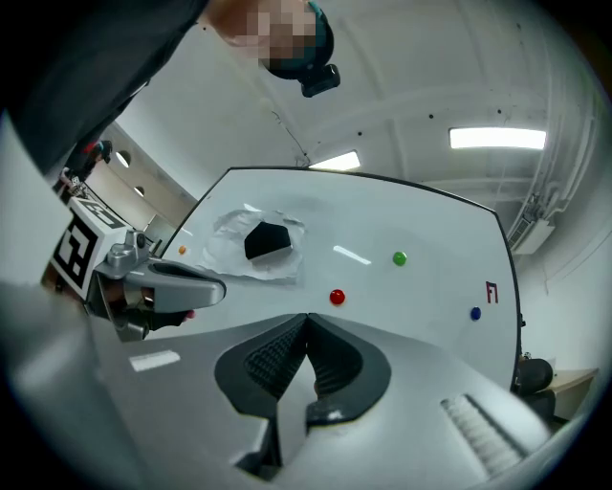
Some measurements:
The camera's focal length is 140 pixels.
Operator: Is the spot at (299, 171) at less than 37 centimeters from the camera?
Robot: nope
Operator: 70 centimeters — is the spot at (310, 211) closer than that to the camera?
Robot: yep
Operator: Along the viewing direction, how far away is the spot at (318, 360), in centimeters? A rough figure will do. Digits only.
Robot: 8
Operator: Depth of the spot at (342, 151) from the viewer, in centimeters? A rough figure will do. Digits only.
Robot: 225
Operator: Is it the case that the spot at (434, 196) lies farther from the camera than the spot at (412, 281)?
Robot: yep
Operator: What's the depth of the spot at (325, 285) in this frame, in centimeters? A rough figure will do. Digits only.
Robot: 29
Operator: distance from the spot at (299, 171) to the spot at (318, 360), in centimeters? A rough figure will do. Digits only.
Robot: 56
